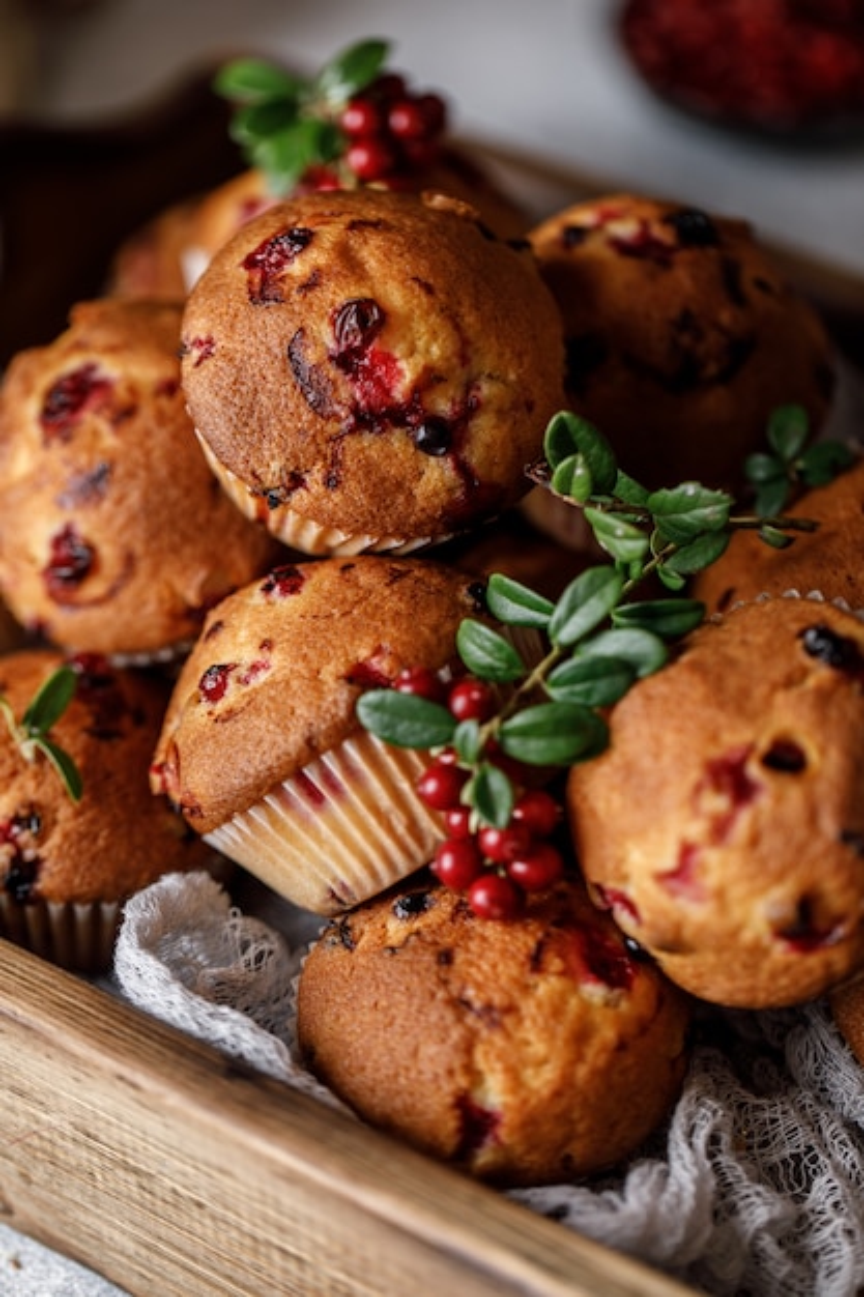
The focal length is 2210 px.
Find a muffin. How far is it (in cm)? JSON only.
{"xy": [496, 1032], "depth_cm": 38.4}
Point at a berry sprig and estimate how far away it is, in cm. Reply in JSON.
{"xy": [572, 674], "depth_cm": 37.5}
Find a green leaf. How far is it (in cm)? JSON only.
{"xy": [554, 734], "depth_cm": 37.0}
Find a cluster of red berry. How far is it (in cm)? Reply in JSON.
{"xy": [473, 840], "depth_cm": 38.8}
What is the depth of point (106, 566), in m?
0.46
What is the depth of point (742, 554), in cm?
43.2
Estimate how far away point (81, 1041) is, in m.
0.39
